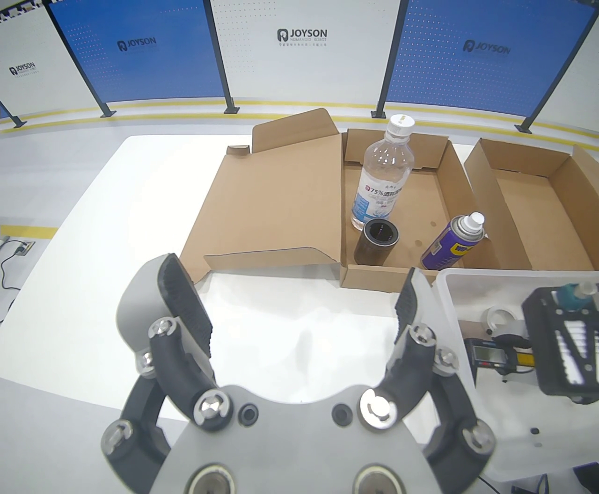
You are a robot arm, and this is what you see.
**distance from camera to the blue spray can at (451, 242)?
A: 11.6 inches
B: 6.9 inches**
A

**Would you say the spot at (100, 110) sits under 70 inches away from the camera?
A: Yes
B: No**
B

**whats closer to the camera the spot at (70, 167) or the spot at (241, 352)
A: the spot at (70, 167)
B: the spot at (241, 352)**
B

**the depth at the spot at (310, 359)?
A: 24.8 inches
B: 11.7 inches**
B

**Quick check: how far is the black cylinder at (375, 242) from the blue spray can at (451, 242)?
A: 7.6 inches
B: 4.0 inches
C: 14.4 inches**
B

